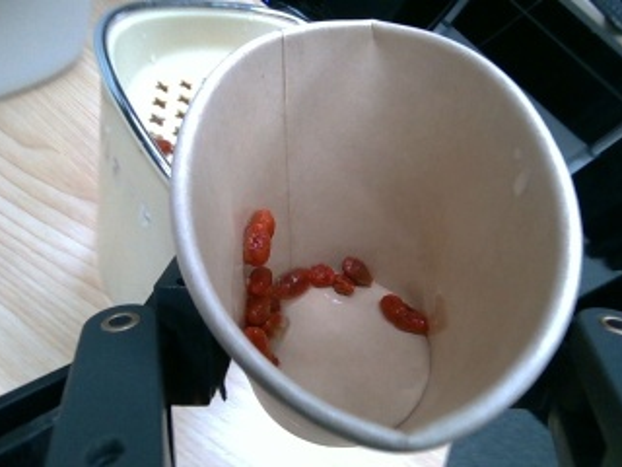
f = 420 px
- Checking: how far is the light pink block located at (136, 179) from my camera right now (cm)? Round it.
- This image doesn't seem to have a light pink block in it.
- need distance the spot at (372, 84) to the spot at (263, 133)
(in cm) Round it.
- about 3 centimetres
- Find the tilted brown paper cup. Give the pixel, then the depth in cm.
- (403, 146), 11 centimetres
